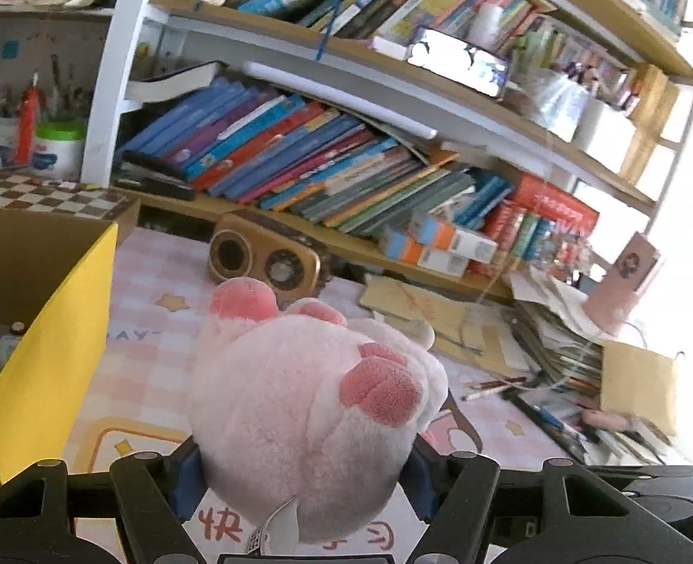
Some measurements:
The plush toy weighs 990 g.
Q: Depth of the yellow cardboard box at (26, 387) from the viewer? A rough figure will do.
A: 6 inches.
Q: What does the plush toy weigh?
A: 990 g
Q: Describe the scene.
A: A gripper holds a pink plush toy above a desk with a printed, checkered cover. Behind it are shelves packed with books, a brown radio-like object and some small orange and white boxes. Papers and pens are piled on the right, and a yellow-sided box stands on the left.
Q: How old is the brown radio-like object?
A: I can't tell its age from a photo.
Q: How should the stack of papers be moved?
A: Support it from below with a broad, level hold so the loose sheets don't slide off.
